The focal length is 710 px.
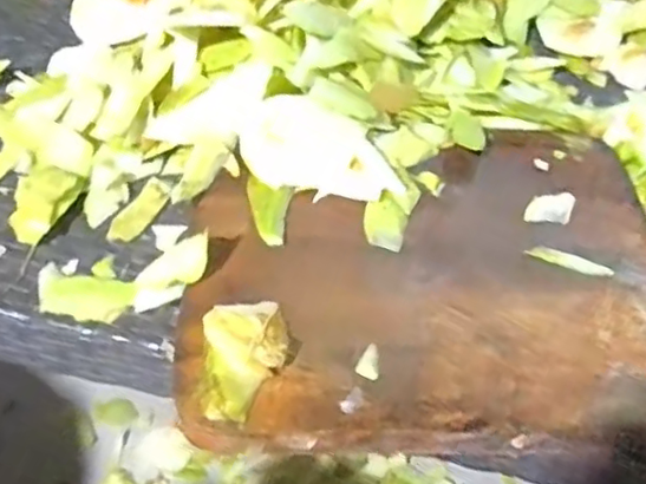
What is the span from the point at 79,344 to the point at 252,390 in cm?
12.3

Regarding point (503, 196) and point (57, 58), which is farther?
point (57, 58)

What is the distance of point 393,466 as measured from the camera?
3.493ft

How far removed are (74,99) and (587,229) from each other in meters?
0.36

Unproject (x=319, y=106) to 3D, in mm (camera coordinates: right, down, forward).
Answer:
(-2, -91, 482)

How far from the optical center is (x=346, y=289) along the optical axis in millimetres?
407

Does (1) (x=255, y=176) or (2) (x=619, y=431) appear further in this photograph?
(1) (x=255, y=176)

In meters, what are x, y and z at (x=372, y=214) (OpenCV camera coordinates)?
(0.030, -0.017, 0.439)

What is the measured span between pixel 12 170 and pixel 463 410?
33.2 centimetres

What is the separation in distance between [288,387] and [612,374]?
16.9 centimetres

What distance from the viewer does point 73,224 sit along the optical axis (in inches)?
17.95

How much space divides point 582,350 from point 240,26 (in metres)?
0.33

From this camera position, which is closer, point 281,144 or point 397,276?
point 397,276

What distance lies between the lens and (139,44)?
55.8 cm

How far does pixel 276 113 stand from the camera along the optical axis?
0.48 m

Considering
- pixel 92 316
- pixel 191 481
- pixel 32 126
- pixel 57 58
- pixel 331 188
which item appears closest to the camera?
pixel 92 316

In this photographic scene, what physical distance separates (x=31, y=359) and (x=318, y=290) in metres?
0.18

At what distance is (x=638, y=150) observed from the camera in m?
0.49

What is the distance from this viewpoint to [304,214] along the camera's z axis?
0.44 m

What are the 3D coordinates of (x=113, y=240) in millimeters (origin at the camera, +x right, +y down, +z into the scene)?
(-131, -1, 448)

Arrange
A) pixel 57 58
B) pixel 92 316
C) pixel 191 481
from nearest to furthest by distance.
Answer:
1. pixel 92 316
2. pixel 57 58
3. pixel 191 481

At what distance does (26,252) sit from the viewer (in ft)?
1.44

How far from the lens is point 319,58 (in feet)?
1.66
